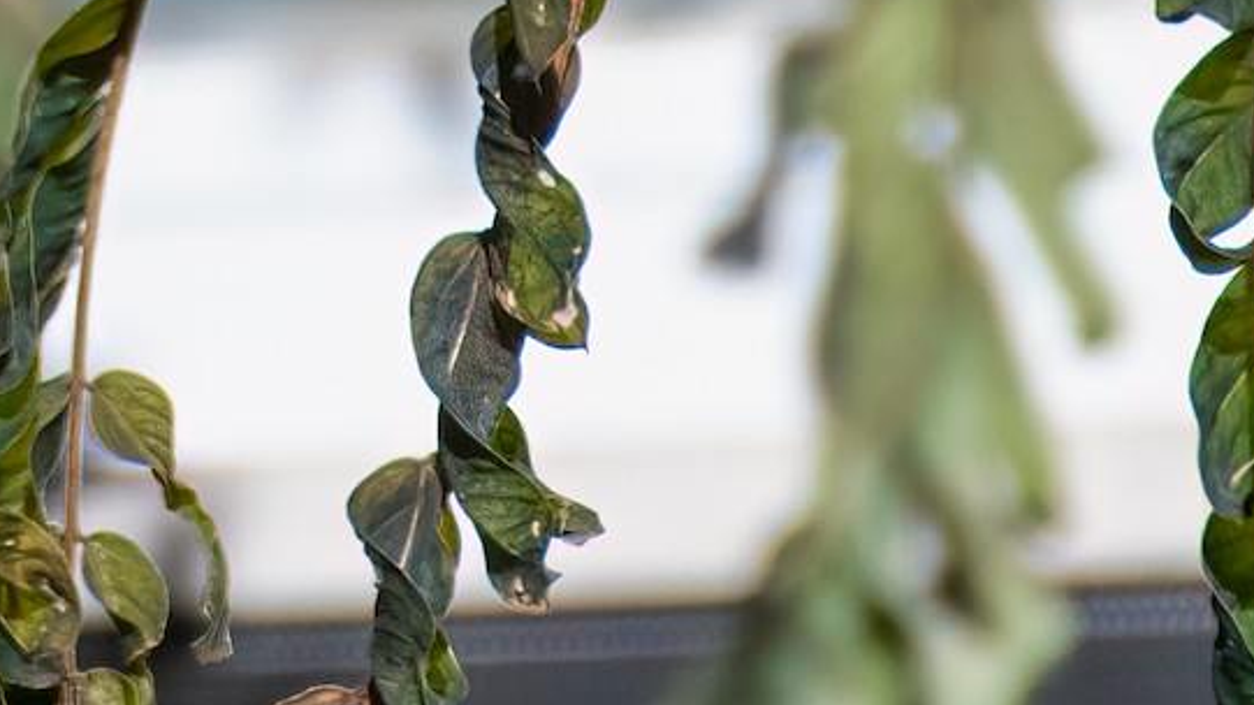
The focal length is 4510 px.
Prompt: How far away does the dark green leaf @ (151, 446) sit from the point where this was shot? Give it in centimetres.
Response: 35.2

